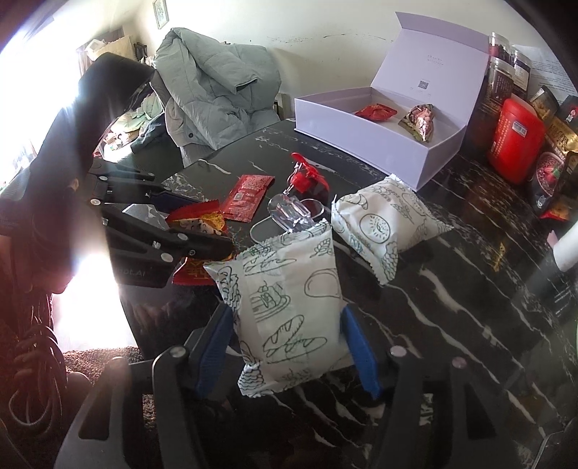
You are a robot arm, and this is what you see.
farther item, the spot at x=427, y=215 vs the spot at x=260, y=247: the spot at x=427, y=215
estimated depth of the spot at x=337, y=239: 0.194 m
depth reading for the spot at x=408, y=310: 0.148 m
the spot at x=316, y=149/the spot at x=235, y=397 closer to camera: the spot at x=235, y=397
